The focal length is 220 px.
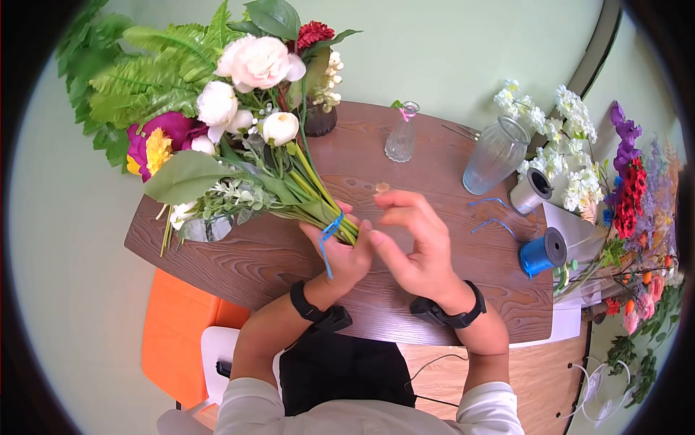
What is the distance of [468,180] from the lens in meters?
0.456

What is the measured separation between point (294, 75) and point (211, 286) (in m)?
0.413

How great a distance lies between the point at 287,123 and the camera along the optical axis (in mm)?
142

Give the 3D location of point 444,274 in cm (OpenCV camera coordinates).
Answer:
(9.2, 5.4, 20.6)

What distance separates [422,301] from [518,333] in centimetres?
29.3

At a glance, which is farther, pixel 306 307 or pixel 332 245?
pixel 306 307

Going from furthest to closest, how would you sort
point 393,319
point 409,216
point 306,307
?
point 393,319, point 306,307, point 409,216

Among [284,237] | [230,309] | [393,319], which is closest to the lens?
[393,319]

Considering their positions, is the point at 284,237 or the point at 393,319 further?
the point at 284,237

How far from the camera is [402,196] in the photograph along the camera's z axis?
0.212 meters

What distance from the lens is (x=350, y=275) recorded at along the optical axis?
11.15 inches

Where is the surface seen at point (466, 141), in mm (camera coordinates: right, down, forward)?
(321, -219, 541)

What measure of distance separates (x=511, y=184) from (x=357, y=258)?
0.501 meters

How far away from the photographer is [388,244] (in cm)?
21.5

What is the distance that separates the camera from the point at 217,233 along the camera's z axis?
206 mm

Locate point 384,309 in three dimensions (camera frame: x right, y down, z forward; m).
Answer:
(0.057, 0.156, 0.367)

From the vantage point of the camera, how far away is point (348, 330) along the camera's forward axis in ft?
1.129

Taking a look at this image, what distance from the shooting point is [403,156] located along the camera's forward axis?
0.485m

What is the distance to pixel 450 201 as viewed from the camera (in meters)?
0.463

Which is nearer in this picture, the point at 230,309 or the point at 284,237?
the point at 284,237

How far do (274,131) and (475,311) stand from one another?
0.293 metres

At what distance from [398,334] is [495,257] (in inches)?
10.40

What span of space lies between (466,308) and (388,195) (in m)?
0.174
